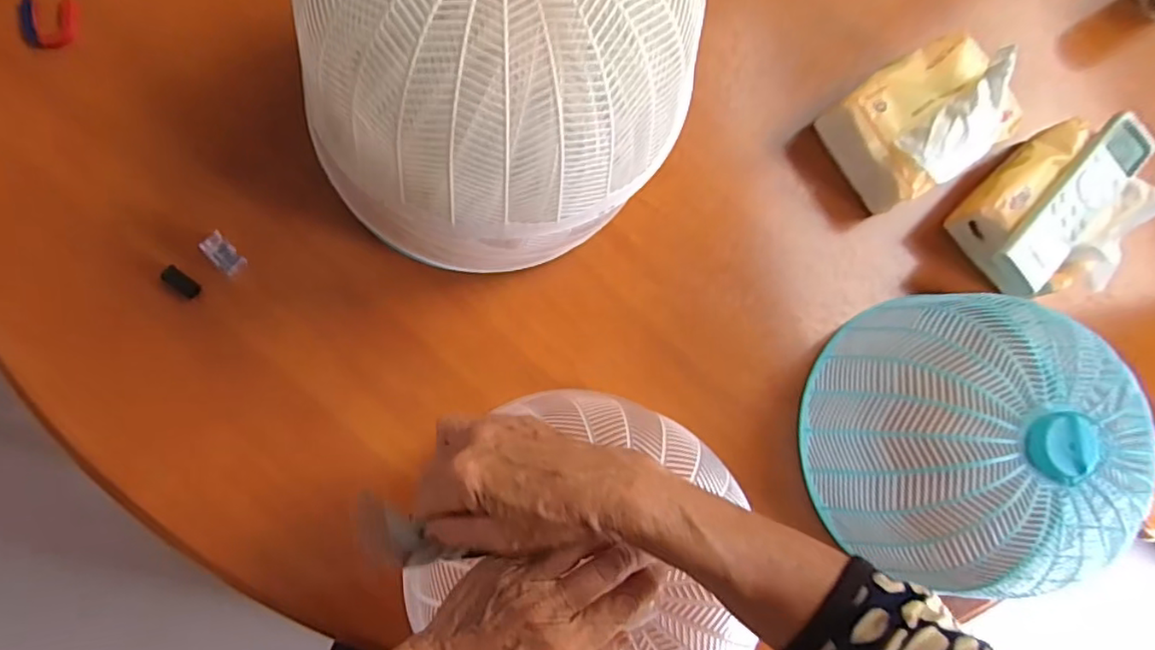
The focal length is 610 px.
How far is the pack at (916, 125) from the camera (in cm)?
49.9
